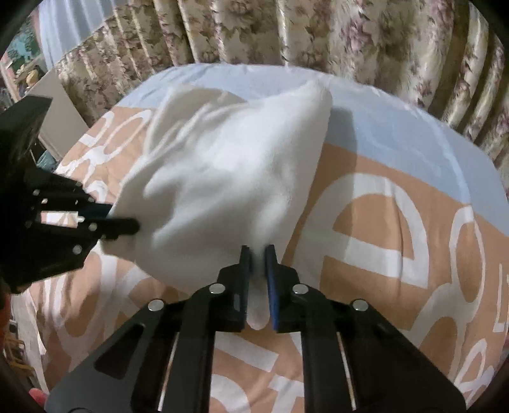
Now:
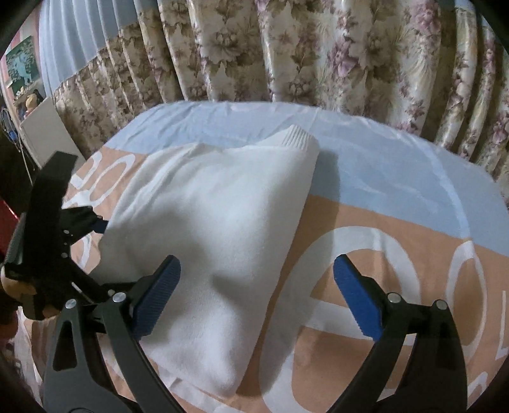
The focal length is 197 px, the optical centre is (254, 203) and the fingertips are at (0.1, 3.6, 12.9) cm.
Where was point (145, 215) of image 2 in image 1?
[169, 157]
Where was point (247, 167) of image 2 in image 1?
[267, 113]
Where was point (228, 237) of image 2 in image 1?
[253, 171]
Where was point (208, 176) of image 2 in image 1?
[229, 122]
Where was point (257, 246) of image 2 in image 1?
[283, 177]
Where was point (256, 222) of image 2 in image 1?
[280, 157]
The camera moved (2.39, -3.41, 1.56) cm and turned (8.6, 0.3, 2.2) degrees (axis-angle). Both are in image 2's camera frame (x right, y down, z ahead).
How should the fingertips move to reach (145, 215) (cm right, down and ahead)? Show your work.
Same point in image 1: (169, 157)
Lens distortion: too large to triangulate
Estimated depth ≈ 17.8 cm
Right of the camera ≈ -11.1 cm
Down from the camera ≈ 1.2 cm
From the fingertips = (right, down, depth) - fingertips = (-11.1, 1.2, 17.8) - (0.1, 3.6, 12.9) = (-11.2, -2.4, 4.9) cm
Between the fingers? no
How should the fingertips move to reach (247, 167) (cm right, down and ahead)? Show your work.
Same point in image 1: (267, 113)
Lens distortion: too large to triangulate
Estimated depth ≈ 20.7 cm
Right of the camera = (x - centre x) · depth / focal length = (247 - 254) · 20.7 / 197 = -0.7 cm
Down from the camera = (y - centre y) · depth / focal length = (167 - 203) · 20.7 / 197 = -3.8 cm
From the fingertips = (right, down, depth) - fingertips = (-0.7, -3.8, 20.7) - (0.1, 3.6, 12.9) = (-0.8, -7.4, 7.8) cm
Between the fingers? no
